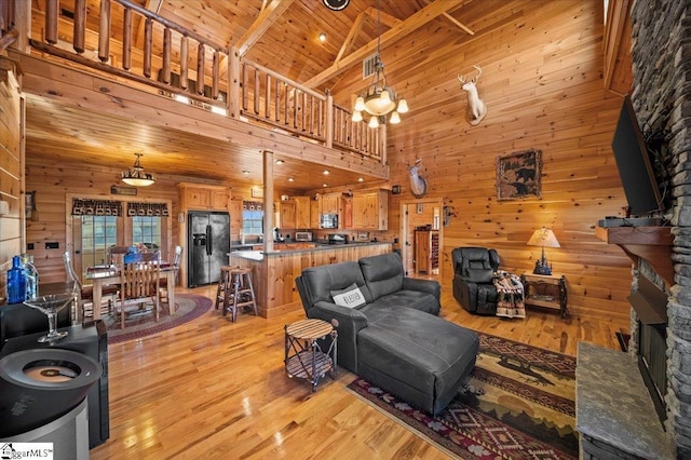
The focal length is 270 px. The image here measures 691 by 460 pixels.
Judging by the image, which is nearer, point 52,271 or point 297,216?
point 52,271

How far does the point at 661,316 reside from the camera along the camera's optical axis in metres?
1.62

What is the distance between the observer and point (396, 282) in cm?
386

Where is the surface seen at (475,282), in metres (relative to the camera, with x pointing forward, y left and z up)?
(4.46, -2.19, -0.88)

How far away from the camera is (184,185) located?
5902 mm

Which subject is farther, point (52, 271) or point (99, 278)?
point (52, 271)

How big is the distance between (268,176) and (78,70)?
220 centimetres

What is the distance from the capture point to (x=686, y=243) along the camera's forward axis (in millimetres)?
1330

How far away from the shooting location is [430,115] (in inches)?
233

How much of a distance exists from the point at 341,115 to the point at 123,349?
5.02m

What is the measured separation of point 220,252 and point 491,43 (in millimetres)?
7205

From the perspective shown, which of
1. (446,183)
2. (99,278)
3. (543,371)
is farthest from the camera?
(446,183)

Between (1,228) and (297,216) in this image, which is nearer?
(1,228)

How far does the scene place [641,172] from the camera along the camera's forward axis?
1784mm

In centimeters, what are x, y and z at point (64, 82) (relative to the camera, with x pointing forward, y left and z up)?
(247, 262, 137)

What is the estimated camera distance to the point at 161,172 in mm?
5930

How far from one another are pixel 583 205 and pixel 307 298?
4.55 m

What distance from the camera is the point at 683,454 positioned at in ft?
4.19

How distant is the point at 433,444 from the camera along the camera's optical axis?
67.8 inches

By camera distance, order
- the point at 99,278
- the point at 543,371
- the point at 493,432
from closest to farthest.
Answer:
the point at 493,432 → the point at 543,371 → the point at 99,278

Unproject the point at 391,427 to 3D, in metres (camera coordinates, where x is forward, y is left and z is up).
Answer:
(1.86, -0.32, -1.39)

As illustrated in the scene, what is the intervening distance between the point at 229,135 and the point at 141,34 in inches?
170

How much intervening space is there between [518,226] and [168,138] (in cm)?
577
